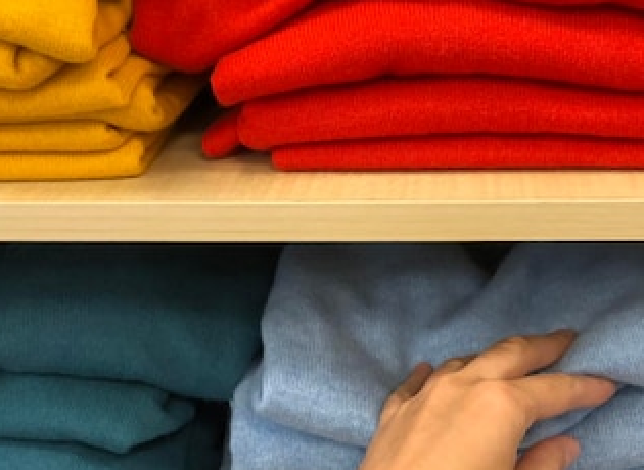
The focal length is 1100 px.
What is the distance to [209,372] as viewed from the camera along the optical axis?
62 cm

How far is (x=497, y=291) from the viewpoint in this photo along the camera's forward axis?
0.64 metres

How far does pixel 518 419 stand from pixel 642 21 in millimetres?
191

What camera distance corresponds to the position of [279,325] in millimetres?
586

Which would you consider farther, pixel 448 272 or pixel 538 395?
pixel 448 272

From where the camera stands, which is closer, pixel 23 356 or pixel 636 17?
pixel 636 17

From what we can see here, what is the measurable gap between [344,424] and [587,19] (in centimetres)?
23

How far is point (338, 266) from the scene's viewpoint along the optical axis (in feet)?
2.12

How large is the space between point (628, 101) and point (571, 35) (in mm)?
43

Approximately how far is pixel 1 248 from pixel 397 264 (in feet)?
0.76

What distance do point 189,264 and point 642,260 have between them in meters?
0.26

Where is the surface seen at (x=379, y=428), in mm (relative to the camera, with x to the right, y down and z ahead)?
(29, 96, 544)

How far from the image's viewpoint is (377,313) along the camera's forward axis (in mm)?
631

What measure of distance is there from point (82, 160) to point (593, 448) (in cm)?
30

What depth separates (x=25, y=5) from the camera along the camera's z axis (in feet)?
1.62

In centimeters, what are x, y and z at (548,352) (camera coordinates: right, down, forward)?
(12, 6, 57)

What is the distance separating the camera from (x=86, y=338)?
60 cm

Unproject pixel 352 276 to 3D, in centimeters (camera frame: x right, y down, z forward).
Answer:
(2, 2, 64)

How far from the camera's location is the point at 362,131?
1.71 feet

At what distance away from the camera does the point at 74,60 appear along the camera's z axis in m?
0.50

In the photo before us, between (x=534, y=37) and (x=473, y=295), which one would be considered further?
(x=473, y=295)
